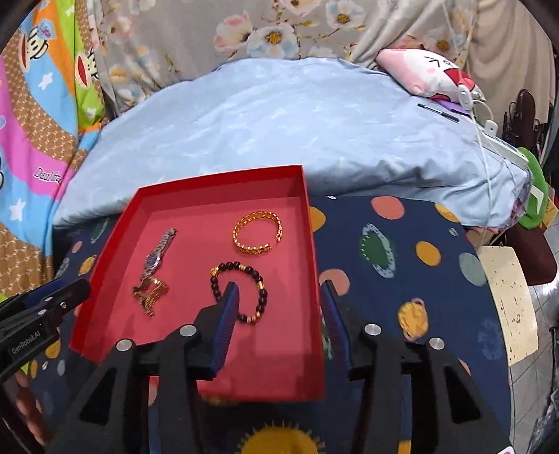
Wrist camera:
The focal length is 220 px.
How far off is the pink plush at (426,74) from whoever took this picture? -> Roughly 50.5 centimeters.
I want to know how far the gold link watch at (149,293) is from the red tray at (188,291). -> Roughly 5.0 centimeters.
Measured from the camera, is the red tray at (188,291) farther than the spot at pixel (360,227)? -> No.
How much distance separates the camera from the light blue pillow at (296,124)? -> Roughly 38.4 centimeters.
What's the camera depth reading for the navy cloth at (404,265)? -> Roughly 21.3 centimeters.
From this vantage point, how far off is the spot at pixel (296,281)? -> Roughly 21.3 centimeters.
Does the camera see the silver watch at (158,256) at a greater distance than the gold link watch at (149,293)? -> Yes.
